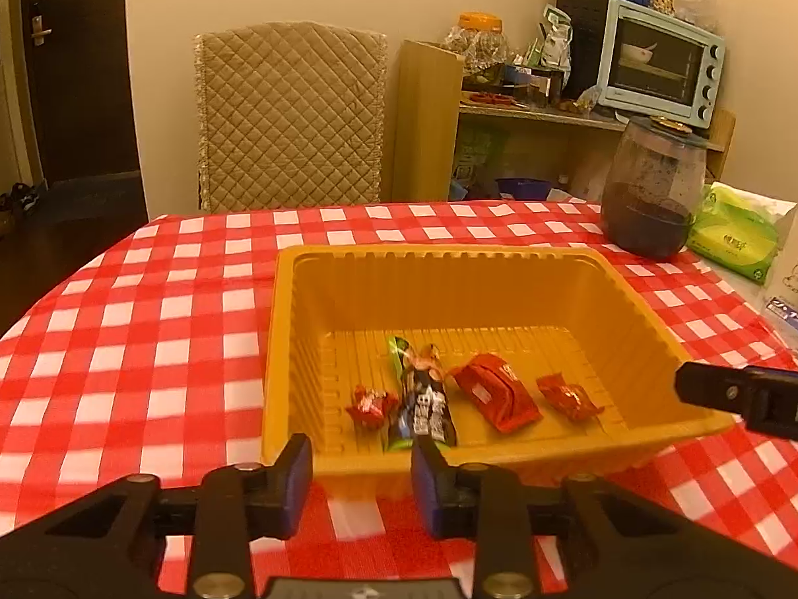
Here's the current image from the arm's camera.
Before I pick it up, is the larger red packet at pixel (x=498, y=391) wider than 8 cm? True or false? -> False.
So how far away from us is the larger red packet at pixel (x=498, y=391) in this picture? -> 31.5 cm.
Work out how long the larger red packet at pixel (x=498, y=391) is. -> 5.8 cm.
Tell me which of the yellow tray at pixel (x=553, y=452) and the small red candy at pixel (x=372, y=407) sits nearer to the lens. -> The yellow tray.
